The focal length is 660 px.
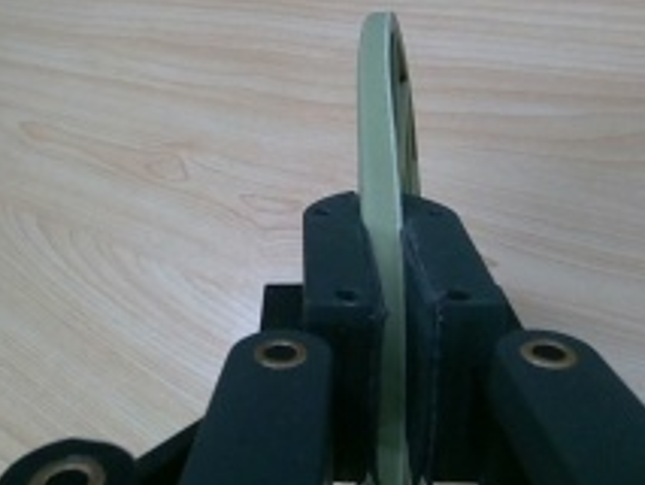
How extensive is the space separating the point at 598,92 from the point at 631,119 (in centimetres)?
2.1

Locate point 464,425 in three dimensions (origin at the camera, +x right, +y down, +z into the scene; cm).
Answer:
(1.7, 2.2, 8.2)

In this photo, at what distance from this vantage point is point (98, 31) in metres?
0.449

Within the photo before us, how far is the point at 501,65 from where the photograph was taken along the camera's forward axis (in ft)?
1.037

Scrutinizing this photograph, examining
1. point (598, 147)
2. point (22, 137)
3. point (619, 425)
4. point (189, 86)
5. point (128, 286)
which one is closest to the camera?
point (619, 425)

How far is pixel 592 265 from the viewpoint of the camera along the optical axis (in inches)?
10.09

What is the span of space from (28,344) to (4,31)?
28.1 centimetres

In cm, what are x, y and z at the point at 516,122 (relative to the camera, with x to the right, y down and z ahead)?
(8.8, -5.5, 29.8)

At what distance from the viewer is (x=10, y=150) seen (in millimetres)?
420

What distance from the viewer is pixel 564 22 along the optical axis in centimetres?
31.5

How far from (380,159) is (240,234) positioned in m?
0.211

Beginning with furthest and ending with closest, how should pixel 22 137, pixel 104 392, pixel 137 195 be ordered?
pixel 22 137, pixel 137 195, pixel 104 392

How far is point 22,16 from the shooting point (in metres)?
0.496

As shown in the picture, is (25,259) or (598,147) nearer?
(598,147)

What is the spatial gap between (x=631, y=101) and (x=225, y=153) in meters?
0.199

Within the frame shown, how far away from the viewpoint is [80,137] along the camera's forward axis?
401 mm

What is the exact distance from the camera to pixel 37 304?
1.139 feet

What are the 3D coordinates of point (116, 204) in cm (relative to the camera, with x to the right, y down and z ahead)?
(-11.4, -2.1, 36.2)

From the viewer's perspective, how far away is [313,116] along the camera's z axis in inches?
13.51

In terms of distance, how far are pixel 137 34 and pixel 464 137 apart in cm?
24.6

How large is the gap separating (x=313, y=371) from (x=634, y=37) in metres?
0.288

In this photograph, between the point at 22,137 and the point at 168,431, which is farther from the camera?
the point at 22,137

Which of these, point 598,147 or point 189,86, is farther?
point 189,86
